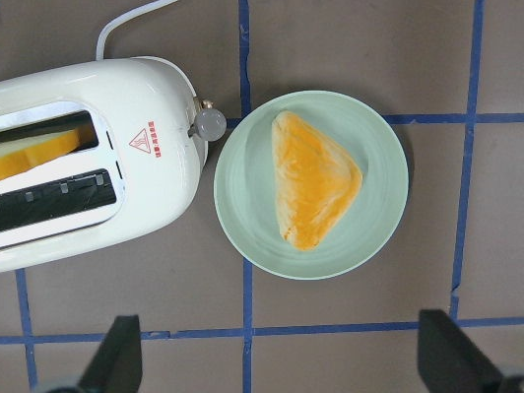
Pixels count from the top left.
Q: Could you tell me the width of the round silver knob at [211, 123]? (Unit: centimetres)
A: roughly 2.4 cm
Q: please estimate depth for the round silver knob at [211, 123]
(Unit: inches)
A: roughly 13.0 in
